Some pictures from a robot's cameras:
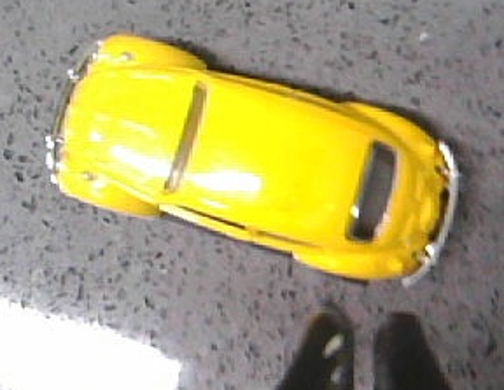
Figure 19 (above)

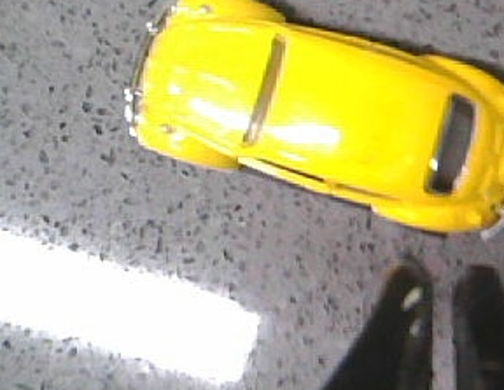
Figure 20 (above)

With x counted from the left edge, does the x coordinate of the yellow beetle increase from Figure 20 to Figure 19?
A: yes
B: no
B
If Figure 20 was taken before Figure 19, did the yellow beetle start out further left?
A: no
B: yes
A
